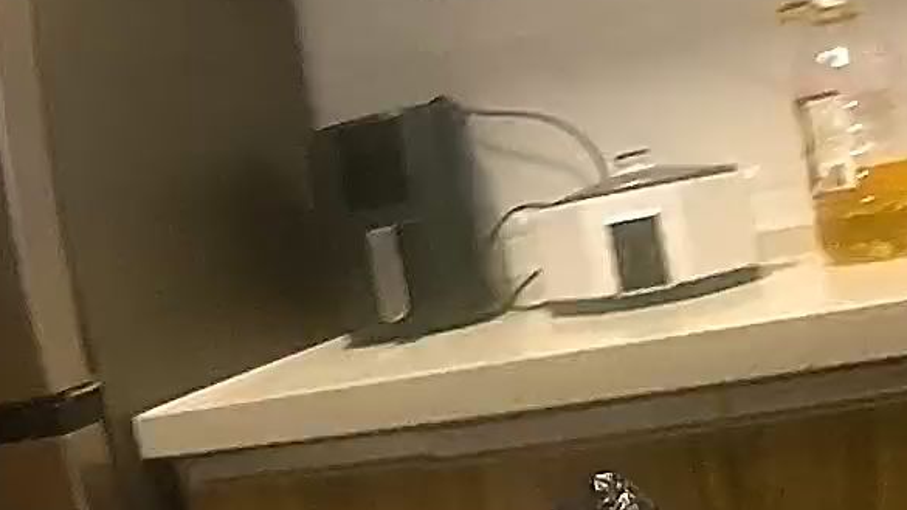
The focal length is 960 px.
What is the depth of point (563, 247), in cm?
112.4
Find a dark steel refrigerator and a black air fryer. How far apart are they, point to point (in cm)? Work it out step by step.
Dark steel refrigerator: at (11, 48), depth ≈ 84.2 cm
Black air fryer: at (399, 182), depth ≈ 122.8 cm
Gap in the image plane ≈ 37.2 cm
Depth gap = 122.8 - 84.2 = 38.6 cm
Straight-line distance = √(gap in the image plane² + depth gap²) = √(37.2² + 38.6²) = 53.6 cm
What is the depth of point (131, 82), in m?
1.037
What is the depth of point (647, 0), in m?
1.344
